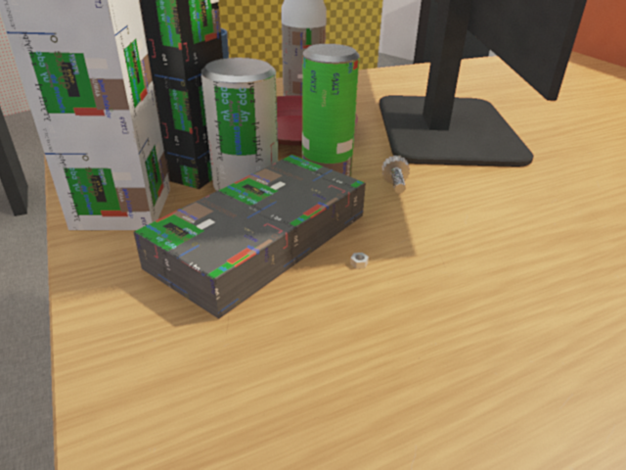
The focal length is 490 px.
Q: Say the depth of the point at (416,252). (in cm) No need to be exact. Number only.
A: 42
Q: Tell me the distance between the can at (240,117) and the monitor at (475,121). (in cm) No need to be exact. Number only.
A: 36
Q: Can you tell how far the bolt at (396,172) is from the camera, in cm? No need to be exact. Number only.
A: 50
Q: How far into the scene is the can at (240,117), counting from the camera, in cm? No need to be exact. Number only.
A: 44
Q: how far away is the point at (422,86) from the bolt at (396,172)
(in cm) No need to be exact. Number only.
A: 37
